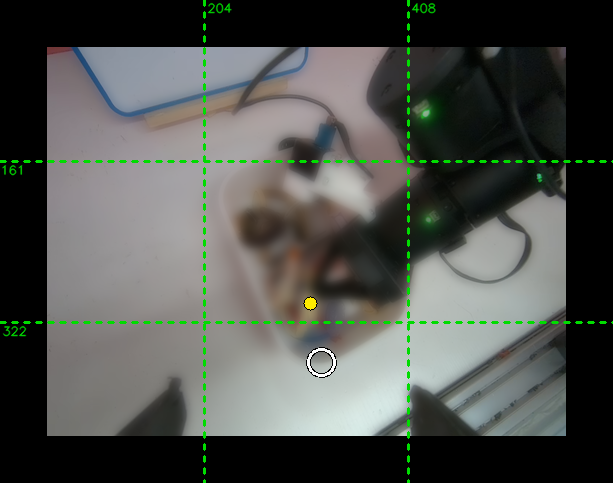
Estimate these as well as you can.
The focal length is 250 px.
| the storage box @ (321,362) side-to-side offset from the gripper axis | Right: 3 cm |
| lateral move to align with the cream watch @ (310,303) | Right: 2 cm |
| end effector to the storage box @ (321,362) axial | 11 cm |
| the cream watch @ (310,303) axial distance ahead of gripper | 16 cm |
